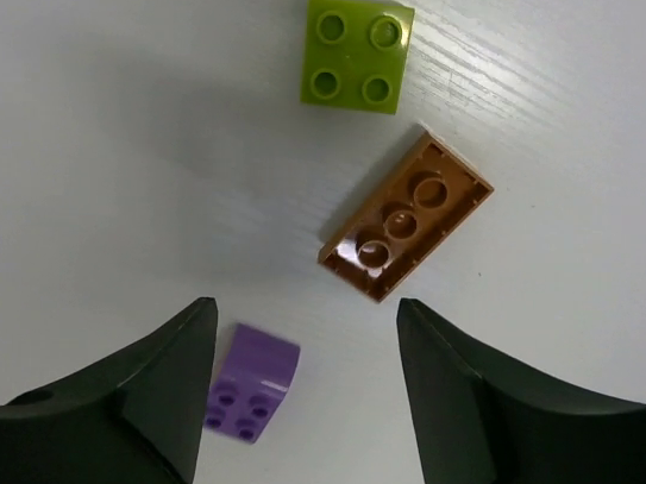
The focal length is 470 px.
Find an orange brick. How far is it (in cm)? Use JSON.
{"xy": [406, 214], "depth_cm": 17.5}
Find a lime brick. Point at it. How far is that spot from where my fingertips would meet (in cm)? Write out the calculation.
Where the fingertips would meet: at (306, 308), depth: about 14.9 cm
Lime brick: at (356, 50), depth: about 13.8 cm
Ahead = object depth - fingertip depth = 13.8 - 14.9 = -1.1 cm
Right of the fingertips: about 1.5 cm
Down from the fingertips: about -7.8 cm
Total distance = sqrt(ahead^2 + right^2 + down^2) = sqrt((-1.1)^2 + 1.5^2 + (-7.8)^2) = 8.0 cm
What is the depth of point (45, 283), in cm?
20.3
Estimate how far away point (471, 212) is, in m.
0.170
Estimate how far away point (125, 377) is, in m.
0.084
